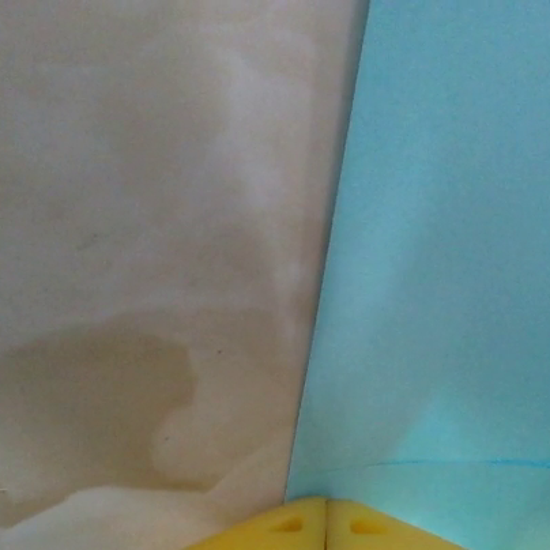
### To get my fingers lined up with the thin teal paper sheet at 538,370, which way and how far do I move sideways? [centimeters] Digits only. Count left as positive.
-4.1

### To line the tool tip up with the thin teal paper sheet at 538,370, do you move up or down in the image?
up

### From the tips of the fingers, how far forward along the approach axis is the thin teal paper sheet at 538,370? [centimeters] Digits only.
2.0

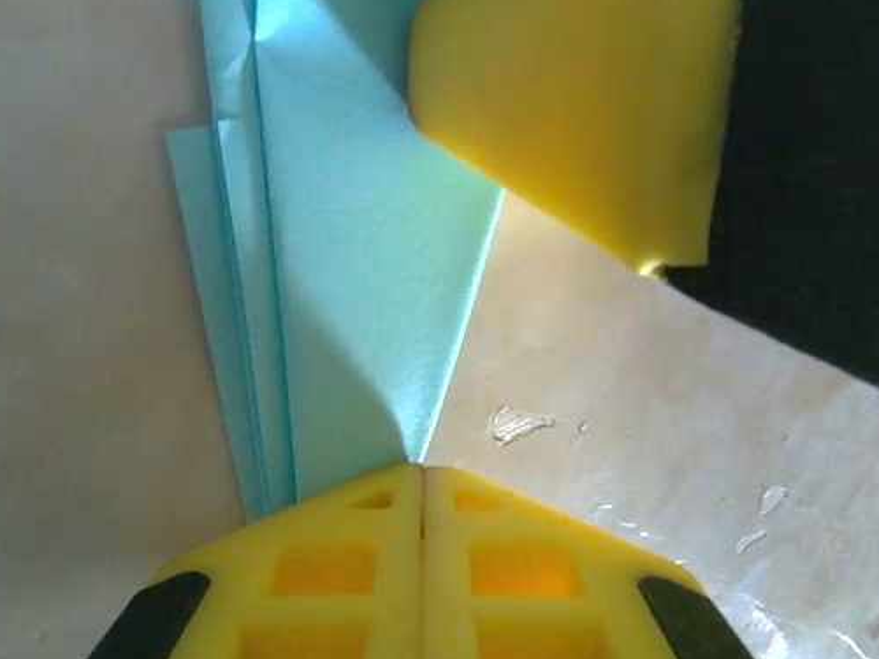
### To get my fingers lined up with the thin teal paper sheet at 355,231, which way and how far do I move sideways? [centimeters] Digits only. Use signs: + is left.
+0.8

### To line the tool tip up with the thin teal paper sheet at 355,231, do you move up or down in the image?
up

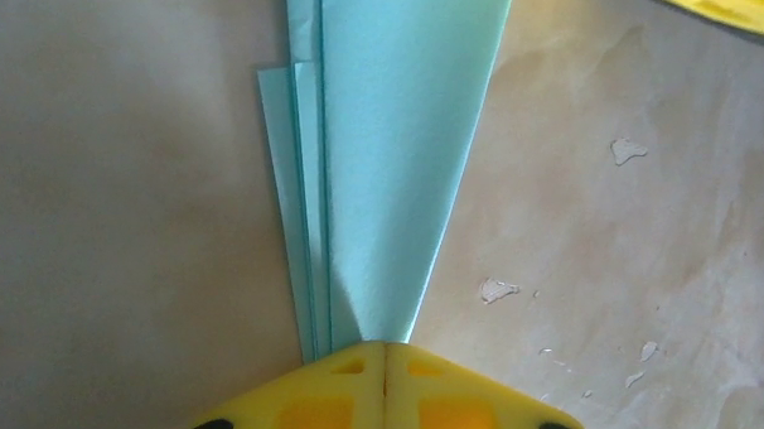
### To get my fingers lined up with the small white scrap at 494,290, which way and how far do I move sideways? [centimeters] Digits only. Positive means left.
-2.4

